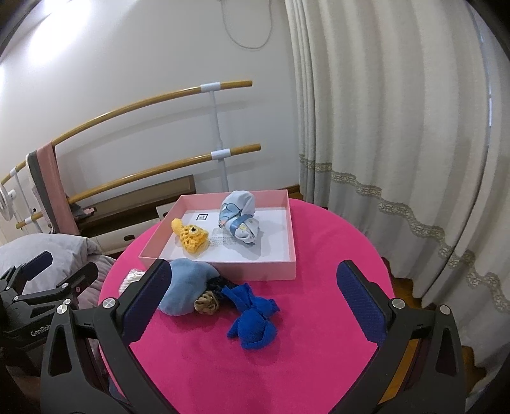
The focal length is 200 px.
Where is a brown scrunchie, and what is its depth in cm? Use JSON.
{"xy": [207, 303], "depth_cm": 24.9}
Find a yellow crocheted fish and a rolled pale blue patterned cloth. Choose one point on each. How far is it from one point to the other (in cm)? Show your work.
Yellow crocheted fish: pixel (191, 239), depth: about 38.3 cm
Rolled pale blue patterned cloth: pixel (238, 220), depth: about 38.3 cm
Offset in the image plane: about 10.5 cm
Depth offset = 38.3 - 38.3 = 0.0 cm
Distance = sqrt(offset in the image plane^2 + depth offset^2) = sqrt(10.5^2 + 0.0^2) = 10.5 cm
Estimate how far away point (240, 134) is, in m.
1.582
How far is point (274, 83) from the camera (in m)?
1.445
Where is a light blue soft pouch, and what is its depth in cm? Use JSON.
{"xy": [185, 288], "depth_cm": 24.6}
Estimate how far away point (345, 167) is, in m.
1.226
